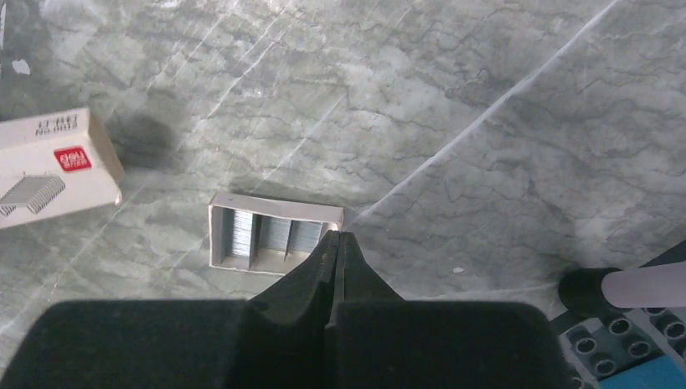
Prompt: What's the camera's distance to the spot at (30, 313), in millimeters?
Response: Around 196 millimeters

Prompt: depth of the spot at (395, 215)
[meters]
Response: Around 0.157 meters

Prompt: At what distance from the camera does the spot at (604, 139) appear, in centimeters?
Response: Around 13.8 centimeters

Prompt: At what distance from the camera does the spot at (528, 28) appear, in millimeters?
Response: Around 127 millimeters

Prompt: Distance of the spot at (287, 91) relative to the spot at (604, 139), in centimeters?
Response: Around 12.5 centimeters

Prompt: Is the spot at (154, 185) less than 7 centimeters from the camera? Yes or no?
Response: No

